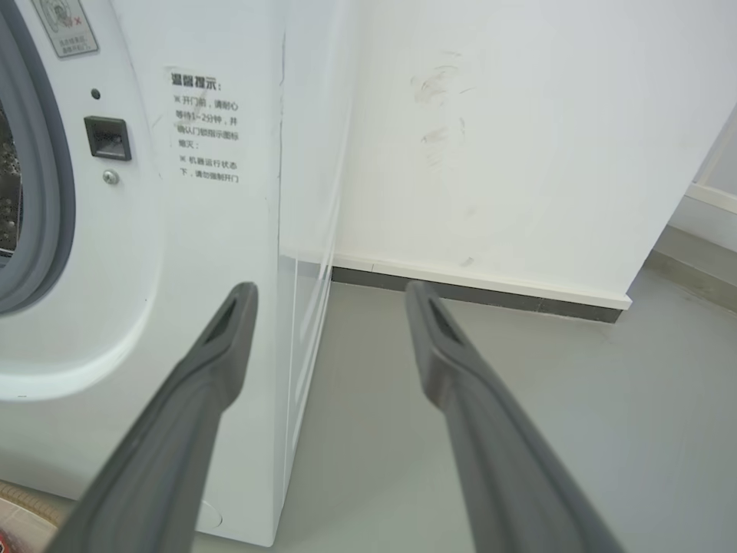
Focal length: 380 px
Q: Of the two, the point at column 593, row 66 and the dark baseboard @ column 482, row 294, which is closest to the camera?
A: The point at column 593, row 66.
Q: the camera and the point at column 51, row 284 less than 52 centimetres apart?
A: Yes.
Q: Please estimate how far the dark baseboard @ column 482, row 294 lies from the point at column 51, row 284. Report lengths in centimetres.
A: Around 86.0 centimetres.
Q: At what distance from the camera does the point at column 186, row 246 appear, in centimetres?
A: Around 20.6 centimetres.
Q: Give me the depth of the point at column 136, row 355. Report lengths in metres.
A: Around 0.260 metres.
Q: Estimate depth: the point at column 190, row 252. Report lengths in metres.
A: Around 0.208 metres.
